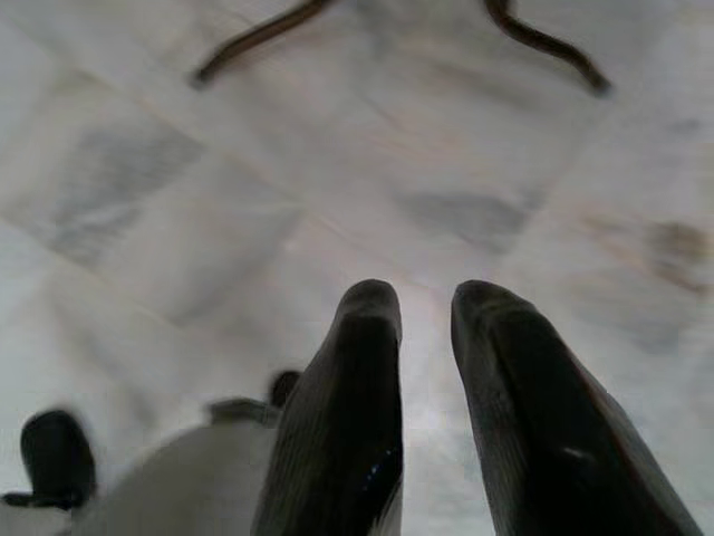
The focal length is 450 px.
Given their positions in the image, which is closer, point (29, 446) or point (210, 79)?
point (29, 446)

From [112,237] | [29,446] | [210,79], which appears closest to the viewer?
[29,446]

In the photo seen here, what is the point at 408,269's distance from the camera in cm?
67.6

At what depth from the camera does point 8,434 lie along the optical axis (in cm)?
60.9

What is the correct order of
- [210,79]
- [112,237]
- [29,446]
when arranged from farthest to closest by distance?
[210,79]
[112,237]
[29,446]

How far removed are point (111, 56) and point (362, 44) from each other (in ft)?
1.428

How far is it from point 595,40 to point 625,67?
70mm

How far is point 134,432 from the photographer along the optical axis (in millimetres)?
621

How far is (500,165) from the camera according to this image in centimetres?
74.7

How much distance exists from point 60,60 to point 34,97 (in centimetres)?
8.0

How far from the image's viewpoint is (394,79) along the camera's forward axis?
777 millimetres

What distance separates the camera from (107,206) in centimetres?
68.4

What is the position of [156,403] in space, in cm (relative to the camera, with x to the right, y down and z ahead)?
(-28.7, 19.3, 62.9)

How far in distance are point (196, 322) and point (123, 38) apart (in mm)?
525

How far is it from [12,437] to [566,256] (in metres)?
0.842

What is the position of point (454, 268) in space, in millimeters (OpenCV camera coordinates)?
(141, 5, 682)

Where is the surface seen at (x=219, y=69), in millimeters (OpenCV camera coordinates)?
(-224, -309, 707)

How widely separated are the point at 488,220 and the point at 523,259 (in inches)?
3.22

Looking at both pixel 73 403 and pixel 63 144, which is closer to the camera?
pixel 73 403

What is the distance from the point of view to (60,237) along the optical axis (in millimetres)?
666

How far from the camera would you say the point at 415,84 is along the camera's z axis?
0.778 meters

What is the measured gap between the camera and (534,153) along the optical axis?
0.752 meters

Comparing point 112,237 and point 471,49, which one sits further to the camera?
point 471,49
